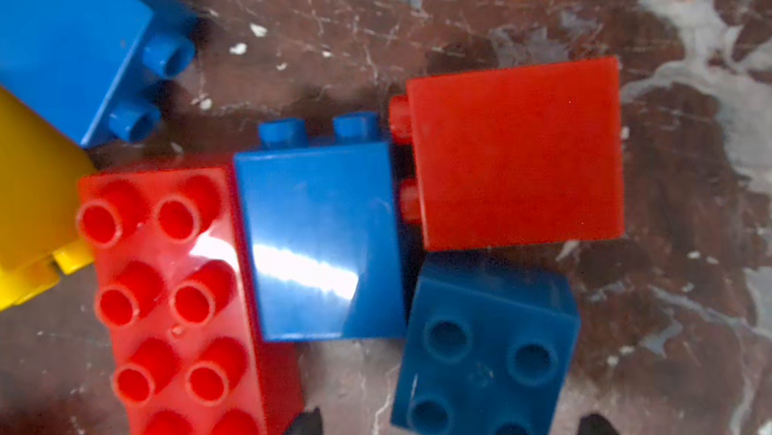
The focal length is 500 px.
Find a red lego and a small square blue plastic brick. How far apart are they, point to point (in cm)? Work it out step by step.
Red lego: pixel (512, 135), depth ≈ 9.2 cm
Small square blue plastic brick: pixel (492, 328), depth ≈ 9.6 cm
Difference across the image ≈ 3.5 cm
Depth difference = 9.6 - 9.2 = 0.4 cm
Straight-line distance = sqrt(difference across the image^2 + depth difference^2) = sqrt(3.5^2 + 0.4^2) = 3.5 cm
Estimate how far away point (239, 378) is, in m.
0.103
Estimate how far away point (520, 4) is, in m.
0.102
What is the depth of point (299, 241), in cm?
10.1
